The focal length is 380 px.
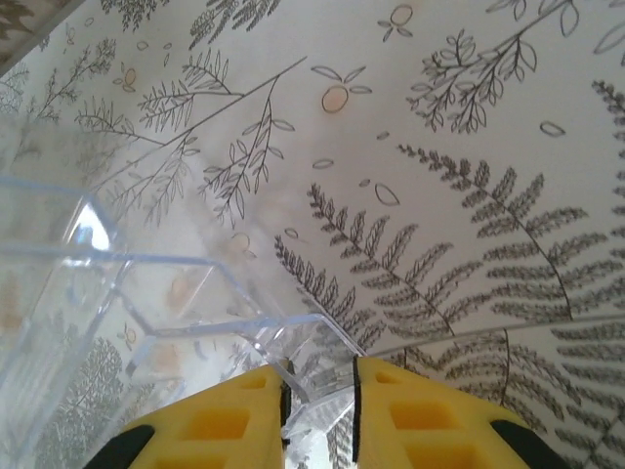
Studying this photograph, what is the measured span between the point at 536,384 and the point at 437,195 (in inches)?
1.88

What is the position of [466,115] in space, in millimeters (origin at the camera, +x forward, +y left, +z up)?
(92, -37, 29)

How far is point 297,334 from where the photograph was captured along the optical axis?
0.395 feet

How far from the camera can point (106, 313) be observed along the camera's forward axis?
0.175 meters

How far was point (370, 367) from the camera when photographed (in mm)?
85

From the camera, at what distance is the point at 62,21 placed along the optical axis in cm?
20.8

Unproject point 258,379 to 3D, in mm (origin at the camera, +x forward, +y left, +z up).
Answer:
(81, 12, -31)

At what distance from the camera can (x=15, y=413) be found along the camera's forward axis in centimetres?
21.2

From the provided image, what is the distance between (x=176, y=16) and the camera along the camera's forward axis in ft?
0.501

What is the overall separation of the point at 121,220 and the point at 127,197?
1.0 centimetres

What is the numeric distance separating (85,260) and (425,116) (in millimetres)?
179

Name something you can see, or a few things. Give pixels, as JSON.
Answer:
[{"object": "clear tray", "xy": [59, 293]}]

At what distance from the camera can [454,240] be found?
0.093 m

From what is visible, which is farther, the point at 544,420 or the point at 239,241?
the point at 239,241

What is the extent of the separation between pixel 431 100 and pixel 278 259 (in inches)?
2.49

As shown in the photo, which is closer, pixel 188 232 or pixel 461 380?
pixel 461 380

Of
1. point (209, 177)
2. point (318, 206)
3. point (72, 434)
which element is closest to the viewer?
point (318, 206)

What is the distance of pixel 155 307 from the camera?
0.152 metres
